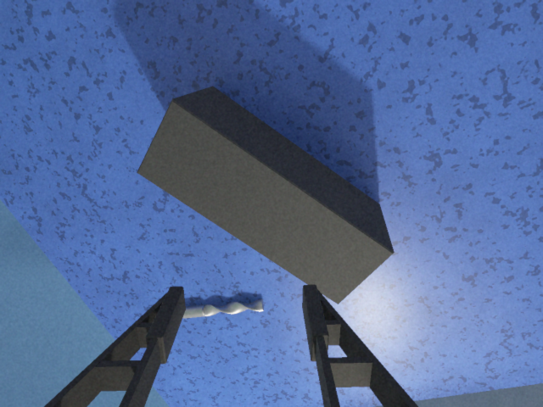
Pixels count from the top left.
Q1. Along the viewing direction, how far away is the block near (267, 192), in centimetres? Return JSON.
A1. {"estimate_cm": 20.7}

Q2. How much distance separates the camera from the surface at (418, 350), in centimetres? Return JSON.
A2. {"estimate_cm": 33.5}

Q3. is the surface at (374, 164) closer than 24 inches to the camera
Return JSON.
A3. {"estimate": true}

